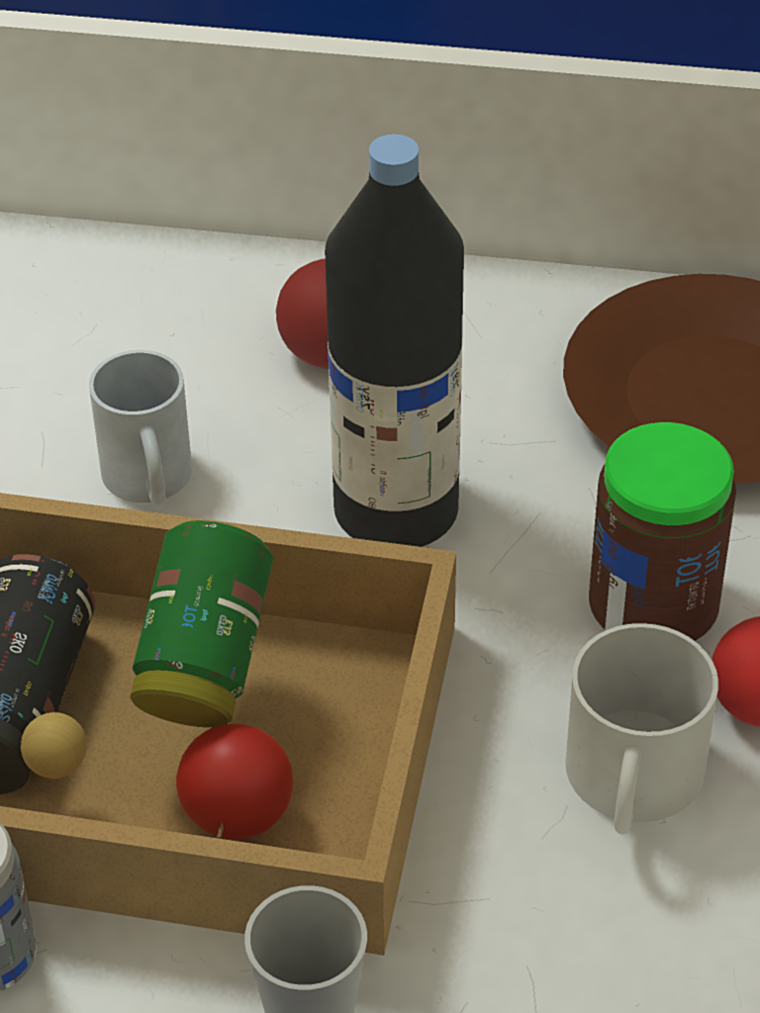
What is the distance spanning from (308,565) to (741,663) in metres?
0.286

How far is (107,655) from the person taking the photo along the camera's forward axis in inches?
60.18

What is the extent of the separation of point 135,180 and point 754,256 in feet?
1.589

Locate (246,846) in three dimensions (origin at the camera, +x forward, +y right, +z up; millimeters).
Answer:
(1334, -77, -196)

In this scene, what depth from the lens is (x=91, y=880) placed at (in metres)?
1.370

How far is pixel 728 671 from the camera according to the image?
1452 mm

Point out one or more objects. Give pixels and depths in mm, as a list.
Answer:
- mug (644, 698): 1481 mm
- ball (53, 745): 1386 mm

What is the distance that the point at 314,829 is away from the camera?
4.690 ft

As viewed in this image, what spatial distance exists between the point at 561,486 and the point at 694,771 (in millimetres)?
288

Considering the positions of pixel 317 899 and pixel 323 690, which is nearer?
pixel 317 899

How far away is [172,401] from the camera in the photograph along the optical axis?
157.7 centimetres

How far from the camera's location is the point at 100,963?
1.368 metres

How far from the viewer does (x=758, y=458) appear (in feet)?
5.390

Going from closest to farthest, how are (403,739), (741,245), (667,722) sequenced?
1. (403,739)
2. (667,722)
3. (741,245)

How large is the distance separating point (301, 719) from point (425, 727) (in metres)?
0.095

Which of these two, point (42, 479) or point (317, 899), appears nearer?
point (317, 899)

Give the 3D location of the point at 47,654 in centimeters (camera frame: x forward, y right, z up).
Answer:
(145.0, -20.8, -9.3)

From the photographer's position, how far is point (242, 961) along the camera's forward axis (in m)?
1.368
